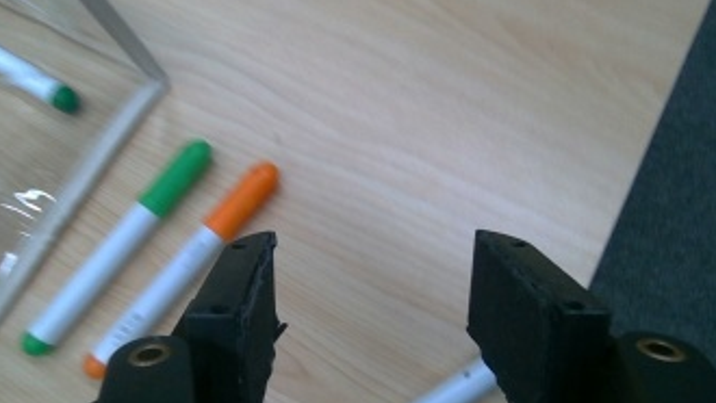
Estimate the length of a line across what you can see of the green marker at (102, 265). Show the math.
Real span ≈ 13.6 cm
Opposite edges: (28, 353), (206, 143)
Span in pixels = √((206 - 28)² + (353 - 143)²) = 275 px
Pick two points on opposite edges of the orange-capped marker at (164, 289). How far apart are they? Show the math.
Real span ≈ 13.4 cm
Opposite edges: (88, 374), (274, 168)
Span in pixels = √((274 - 88)² + (374 - 168)²) = 278 px
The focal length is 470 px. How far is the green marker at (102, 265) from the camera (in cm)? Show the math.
Distance = focal length × real span / span in pixels = 470 × 13.6 / 275 = 23.2 cm
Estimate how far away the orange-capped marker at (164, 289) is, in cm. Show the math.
Distance = focal length × real span / span in pixels = 470 × 13.4 / 278 = 22.7 cm
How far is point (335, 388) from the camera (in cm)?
22.7
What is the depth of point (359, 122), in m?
0.27
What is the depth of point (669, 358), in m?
0.07
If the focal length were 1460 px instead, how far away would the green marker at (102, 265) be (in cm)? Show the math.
Distance = focal length × real span / span in pixels = 1460 × 13.6 / 275 = 72.2 cm
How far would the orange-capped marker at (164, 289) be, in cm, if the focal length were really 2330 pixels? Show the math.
Distance = focal length × real span / span in pixels = 2330 × 13.4 / 278 = 112.3 cm
